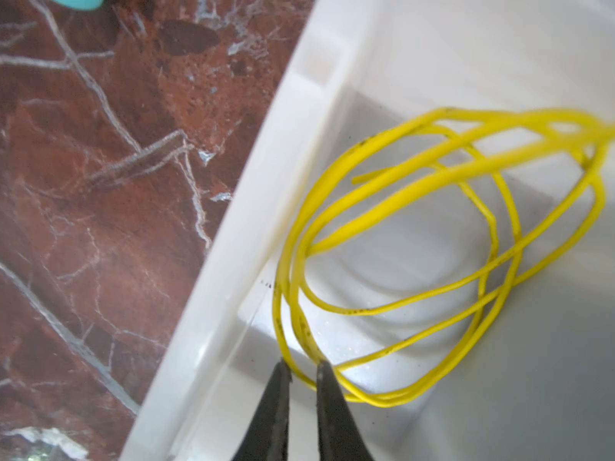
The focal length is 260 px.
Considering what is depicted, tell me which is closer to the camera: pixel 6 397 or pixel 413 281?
pixel 413 281

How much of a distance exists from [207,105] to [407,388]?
0.548ft

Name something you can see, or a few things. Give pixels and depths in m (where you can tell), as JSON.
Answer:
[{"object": "cable", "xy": [542, 117]}, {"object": "white bin", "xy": [255, 239], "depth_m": 0.052}]

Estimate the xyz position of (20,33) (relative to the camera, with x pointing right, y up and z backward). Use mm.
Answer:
(-142, 91, -125)

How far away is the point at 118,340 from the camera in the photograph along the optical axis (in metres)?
0.14

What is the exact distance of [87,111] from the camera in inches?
5.05

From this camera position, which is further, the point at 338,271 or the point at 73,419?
the point at 73,419

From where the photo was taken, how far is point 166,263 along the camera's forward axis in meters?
0.14

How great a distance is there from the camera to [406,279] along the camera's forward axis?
0.13m

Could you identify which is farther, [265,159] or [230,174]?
[230,174]

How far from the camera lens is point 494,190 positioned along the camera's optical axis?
0.391 feet

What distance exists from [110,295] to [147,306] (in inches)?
0.86

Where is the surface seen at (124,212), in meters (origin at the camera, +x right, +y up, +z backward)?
(-0.097, 0.009, -0.134)

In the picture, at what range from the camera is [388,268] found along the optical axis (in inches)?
5.02

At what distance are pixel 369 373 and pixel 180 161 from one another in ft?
0.46

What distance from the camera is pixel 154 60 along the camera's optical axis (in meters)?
0.12

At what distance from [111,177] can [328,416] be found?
144mm

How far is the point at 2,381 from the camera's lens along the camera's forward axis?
0.15 meters
